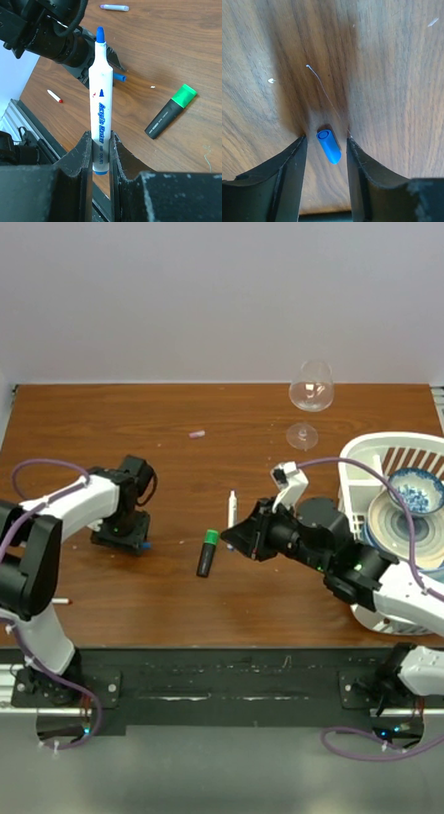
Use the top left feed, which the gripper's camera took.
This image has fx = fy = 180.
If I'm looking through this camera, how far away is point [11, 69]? approx. 0.627 m
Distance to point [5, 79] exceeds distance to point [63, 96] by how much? approx. 0.128 m
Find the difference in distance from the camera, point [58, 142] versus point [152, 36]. approx. 0.088 m
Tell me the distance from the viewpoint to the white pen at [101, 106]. approx. 0.106 m
